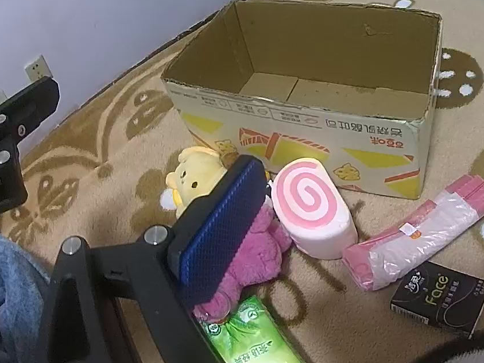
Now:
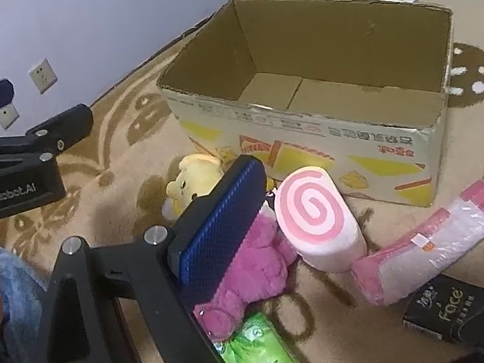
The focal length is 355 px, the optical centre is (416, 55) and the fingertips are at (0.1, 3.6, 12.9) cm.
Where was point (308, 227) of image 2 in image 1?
[302, 213]
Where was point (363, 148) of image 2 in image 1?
[356, 140]
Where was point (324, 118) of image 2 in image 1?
[321, 110]
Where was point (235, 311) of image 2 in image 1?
[232, 293]
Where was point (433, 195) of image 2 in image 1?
[421, 189]
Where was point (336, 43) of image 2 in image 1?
[332, 45]
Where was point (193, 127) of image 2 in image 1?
[194, 120]
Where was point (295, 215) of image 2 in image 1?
[290, 202]
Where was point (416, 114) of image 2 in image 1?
[406, 109]
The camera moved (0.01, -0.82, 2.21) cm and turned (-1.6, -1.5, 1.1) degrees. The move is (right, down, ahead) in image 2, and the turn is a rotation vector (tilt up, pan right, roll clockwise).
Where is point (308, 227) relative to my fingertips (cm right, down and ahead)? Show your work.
In image 1: (302, 213)
Lens distortion: too large to triangulate
Estimated depth ≈ 22.4 cm
Right of the camera ≈ -7.7 cm
Down from the camera ≈ 12.2 cm
Offset = (right, down, depth) − fingertips = (-7.7, 12.2, 22.4) − (0.1, 3.6, 12.9) = (-7.8, 8.6, 9.5) cm
Between the fingers? no
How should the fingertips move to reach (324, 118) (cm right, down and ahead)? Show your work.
In image 1: (321, 110)
Lens distortion: small
With the camera's turn undone = (321, 110) rotated by (1.6, 1.5, -1.1) degrees = (332, 101)
Disparity in y = 101 − 118 = -17 px
Pixels from centre = 101 − 55 = 46 px
Depth = (focal length × move down − pixels from centre × move ahead) / disparity = (355 × (-0.82) − 46 × 2.21) / (-17) = (-291.1 − 101.66) / (-17) = -392.76 / (-17) = 23.1 cm
Right of the camera ≈ -6.2 cm
Down from the camera ≈ 4.2 cm
Offset = (right, down, depth) − fingertips = (-6.2, 4.2, 23.1) − (0.1, 3.6, 12.9) = (-6.3, 0.6, 10.2) cm
Between the fingers? no
